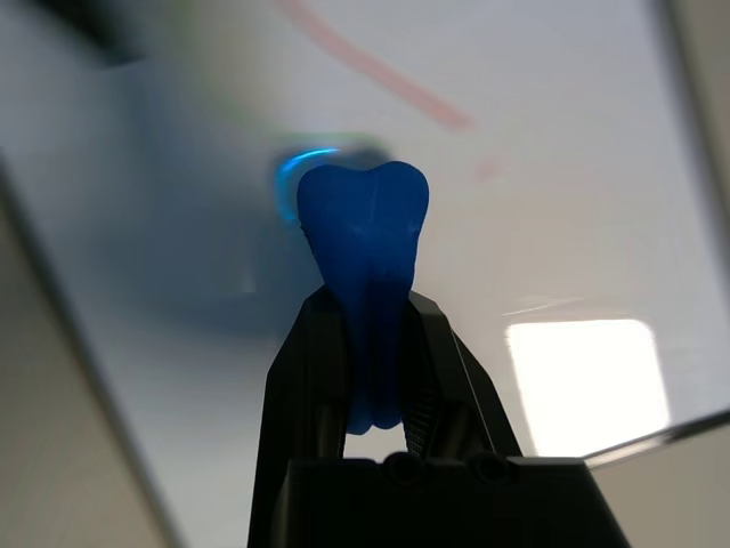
Depth estimate for point [289, 314], please. A rough figure will do. Tell me briefly.
In camera coordinates, point [289, 314] has a depth of 17cm.

Depth estimate for the eraser at [365, 244], please. A rough figure will do. Tell me briefly.
In camera coordinates, the eraser at [365, 244] has a depth of 12cm.

Depth estimate for point [107, 432], please. A rough figure will do. Tell me briefly.
In camera coordinates, point [107, 432] has a depth of 17cm.

Depth estimate for point [708, 127], please. A rough figure will do. Tell me briefly.
In camera coordinates, point [708, 127] has a depth of 16cm.

Depth estimate for point [313, 379], please. A rough figure will do. Tell me briefly.
In camera coordinates, point [313, 379] has a depth of 9cm.

Depth estimate for point [301, 106], please. A rough figure will do. Tell me briefly.
In camera coordinates, point [301, 106] has a depth of 15cm.

Compute the depth of point [645, 136] in camera coordinates. A rough figure will do. Tell me briefly.
In this image, the depth of point [645, 136] is roughly 16cm.

What's the spatial distance between point [645, 136] and the eraser at [365, 244]? A rough figure will do. Tell me briefly.
Point [645, 136] and the eraser at [365, 244] sit about 12cm from each other.

